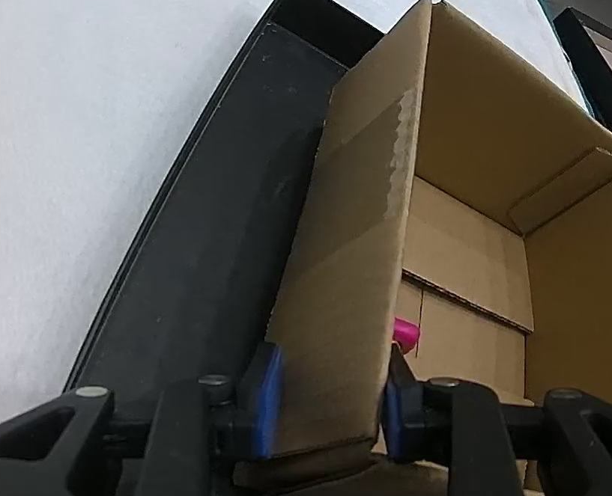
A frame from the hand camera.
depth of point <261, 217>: 10.2 in
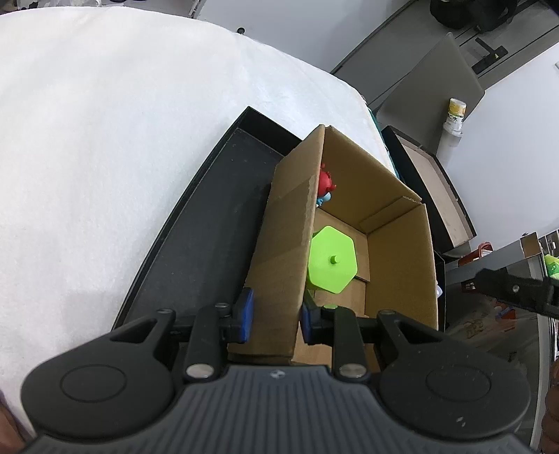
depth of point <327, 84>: 19.6 in
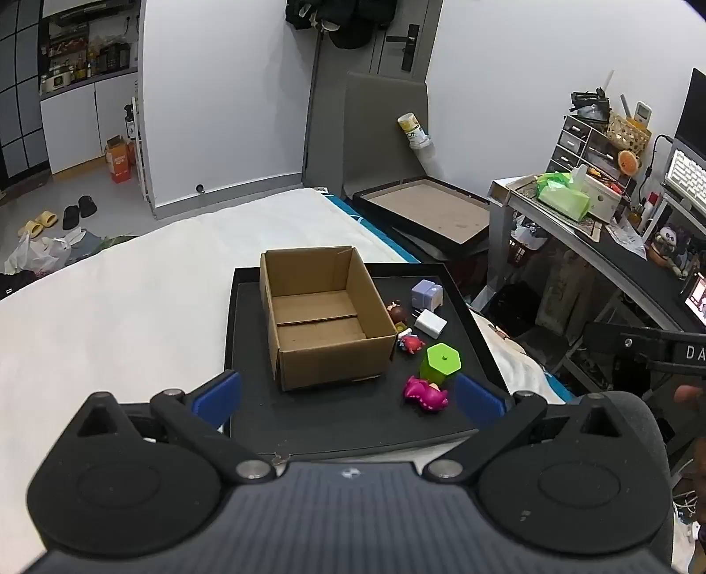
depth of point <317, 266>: 21.8 in
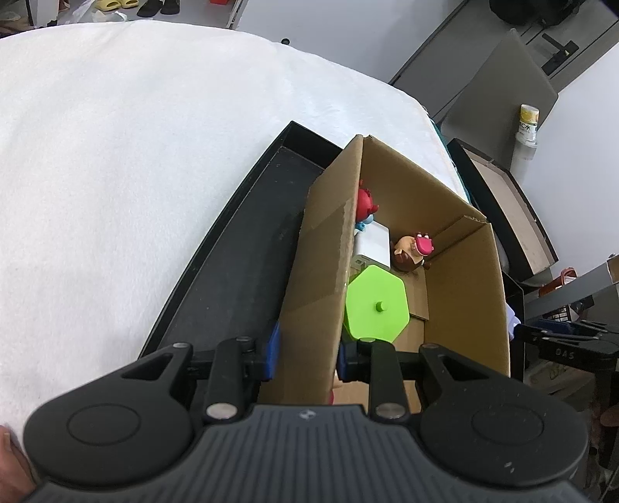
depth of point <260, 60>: 14.6 in
